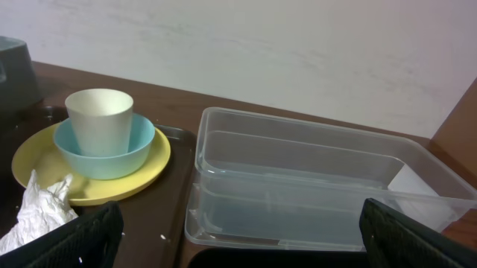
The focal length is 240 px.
Would pushing the cup toward the gripper mean moving it rightward in the camera's view? Yes.
Which direction, right or left, do you sweep the cup to get it closer to the gripper, as the camera sees it? Right.
Should the camera pan left to bring the plate at pixel 37,156 to the centre of the shot? Yes.
